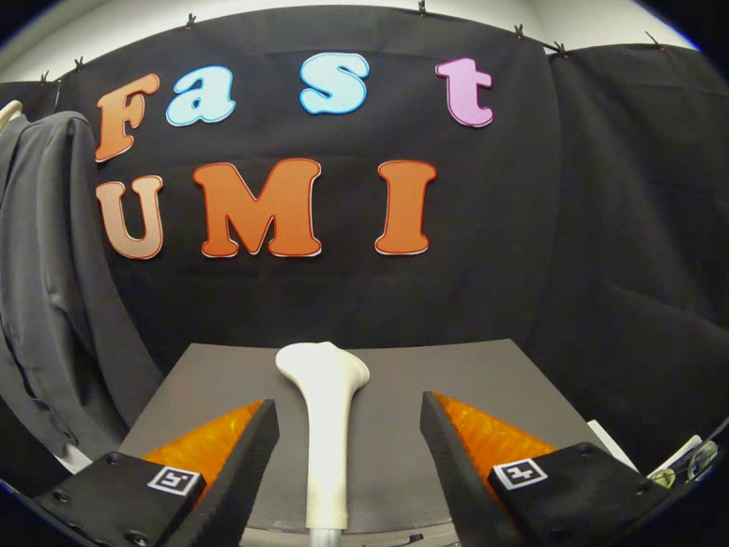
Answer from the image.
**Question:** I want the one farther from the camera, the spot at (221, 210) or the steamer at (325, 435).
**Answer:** the spot at (221, 210)

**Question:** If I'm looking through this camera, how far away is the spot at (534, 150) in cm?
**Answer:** 92.0 centimeters

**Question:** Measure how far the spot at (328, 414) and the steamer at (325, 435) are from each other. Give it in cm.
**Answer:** 2.9 centimeters

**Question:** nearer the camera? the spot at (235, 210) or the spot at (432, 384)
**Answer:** the spot at (432, 384)

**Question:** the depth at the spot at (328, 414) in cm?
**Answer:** 26.8 centimeters

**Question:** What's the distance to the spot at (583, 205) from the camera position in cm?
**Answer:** 87.2 centimeters

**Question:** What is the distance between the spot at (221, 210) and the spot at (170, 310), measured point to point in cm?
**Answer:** 46.2 centimeters

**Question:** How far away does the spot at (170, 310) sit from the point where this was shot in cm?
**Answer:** 91.5 centimeters

